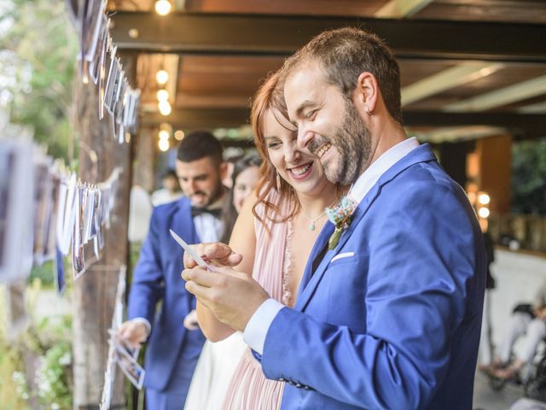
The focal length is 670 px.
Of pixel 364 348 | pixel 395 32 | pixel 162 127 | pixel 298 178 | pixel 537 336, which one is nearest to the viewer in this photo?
pixel 364 348

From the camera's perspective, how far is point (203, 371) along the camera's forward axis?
271cm

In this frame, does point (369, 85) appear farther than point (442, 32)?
No

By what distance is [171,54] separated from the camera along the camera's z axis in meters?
3.82

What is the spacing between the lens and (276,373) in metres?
1.32

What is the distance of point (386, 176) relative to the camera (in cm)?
143

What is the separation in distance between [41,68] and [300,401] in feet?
10.0

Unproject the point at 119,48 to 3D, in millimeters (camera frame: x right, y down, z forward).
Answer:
(-804, -818, 3494)

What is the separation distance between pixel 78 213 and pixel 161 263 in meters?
1.92

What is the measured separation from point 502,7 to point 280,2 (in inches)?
55.8

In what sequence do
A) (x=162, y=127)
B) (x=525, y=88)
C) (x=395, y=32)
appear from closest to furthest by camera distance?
(x=395, y=32), (x=525, y=88), (x=162, y=127)

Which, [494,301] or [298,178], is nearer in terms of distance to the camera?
[298,178]

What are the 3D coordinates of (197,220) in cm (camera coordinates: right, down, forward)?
(-36, 8, 323)

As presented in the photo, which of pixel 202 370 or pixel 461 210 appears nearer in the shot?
pixel 461 210

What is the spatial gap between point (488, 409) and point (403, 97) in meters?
5.25

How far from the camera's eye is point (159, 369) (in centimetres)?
323

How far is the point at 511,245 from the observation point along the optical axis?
10477mm

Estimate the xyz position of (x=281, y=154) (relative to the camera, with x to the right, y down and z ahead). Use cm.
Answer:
(2, -16, 205)

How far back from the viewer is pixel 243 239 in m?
2.11

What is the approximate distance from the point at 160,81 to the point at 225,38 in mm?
1722

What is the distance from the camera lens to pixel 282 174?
2070 mm

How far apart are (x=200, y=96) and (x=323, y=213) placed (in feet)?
27.0

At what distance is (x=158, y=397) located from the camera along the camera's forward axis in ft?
10.6
